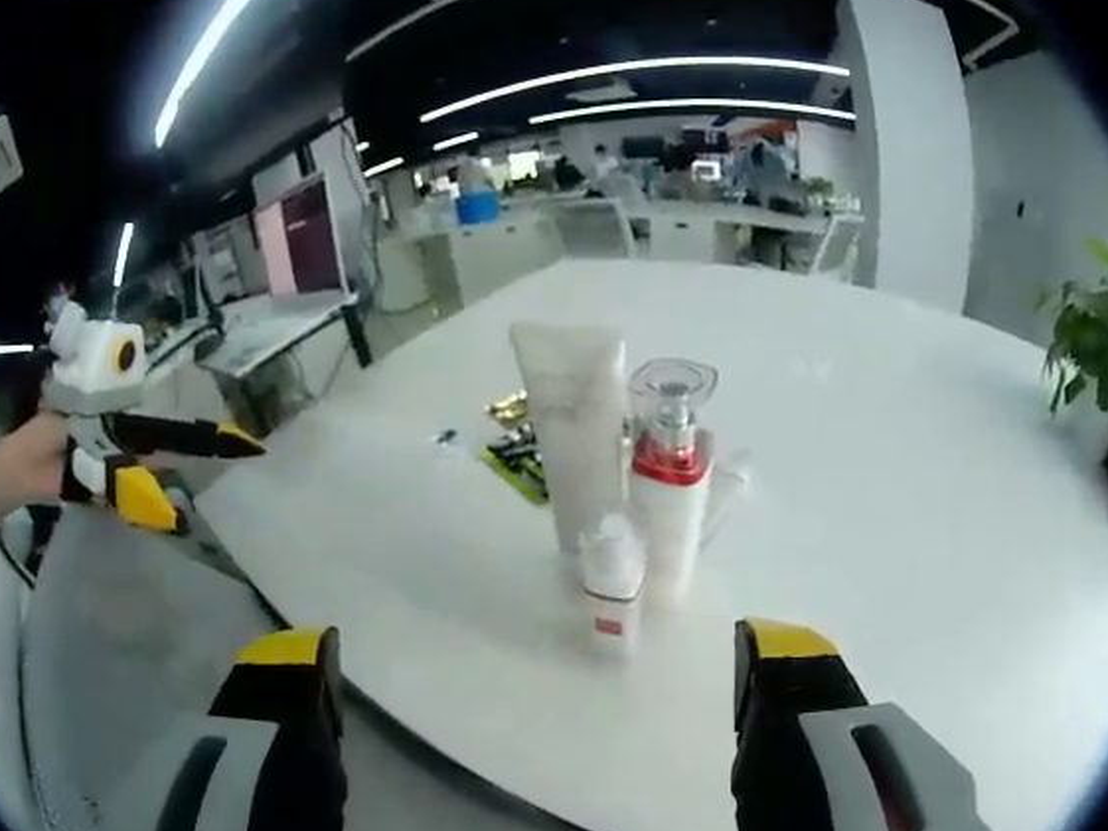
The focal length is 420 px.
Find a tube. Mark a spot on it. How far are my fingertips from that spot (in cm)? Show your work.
Where the fingertips would meet: pixel (570, 618), depth ≈ 12.8 cm
Tube: pixel (571, 366), depth ≈ 20.3 cm
Ahead = object depth - fingertip depth = 20.3 - 12.8 = 7.5 cm
Right of the fingertips ≈ 0.6 cm
Down from the fingertips ≈ -9.6 cm
Straight-line distance = √(ahead² + right² + down²) = √(7.5² + 0.6² + (-9.6)²) = 12.2 cm
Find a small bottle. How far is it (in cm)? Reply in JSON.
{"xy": [672, 458], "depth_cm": 19.4}
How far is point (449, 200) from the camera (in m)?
3.012
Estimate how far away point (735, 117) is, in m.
3.237
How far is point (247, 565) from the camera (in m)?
0.353
